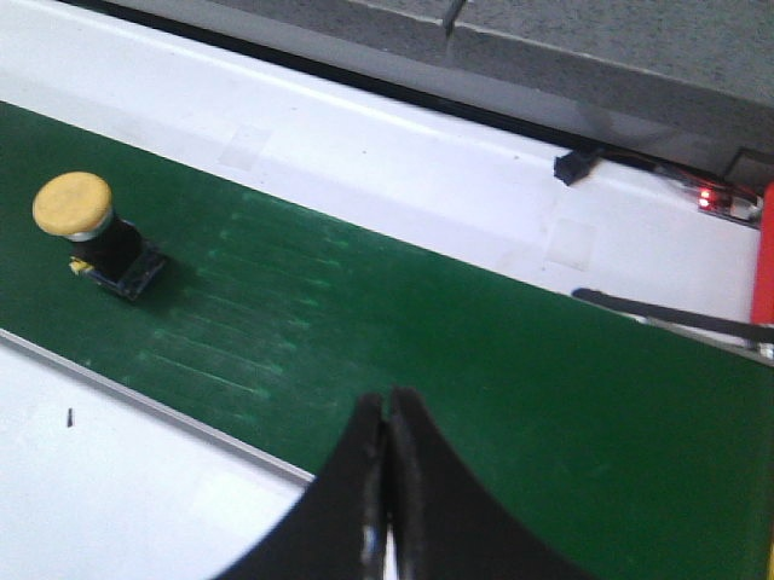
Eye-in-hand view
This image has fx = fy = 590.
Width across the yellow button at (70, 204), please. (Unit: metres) approximately 0.037 m
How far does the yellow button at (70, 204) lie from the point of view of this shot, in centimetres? approximately 30.4 cm
